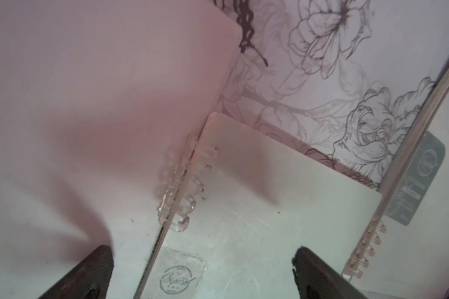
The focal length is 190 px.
If we only count the gripper's forward direction, how far is the white-coiled notebook at 251,217 from the fingertips? (Unit: cm) Roughly is fine. Format: JSON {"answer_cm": 3}
How far is the white-coiled notebook at 251,217 displaced sideways from the gripper fingers? (Unit: cm) Roughly is fine. Format: JSON Positive means right. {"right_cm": 3}
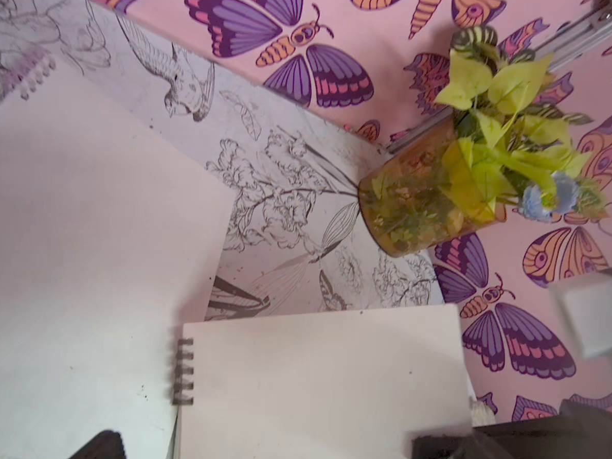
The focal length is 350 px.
If we only count the gripper's forward direction, how far is the raised cover at 324,435 from the fingertips? (Unit: cm) Roughly is fine. Format: JSON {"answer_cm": 8}
How far is the raised cover at 324,435 displaced sideways from the gripper fingers? (Unit: cm) Roughly is fine. Format: JSON Count right as positive. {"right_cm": 2}
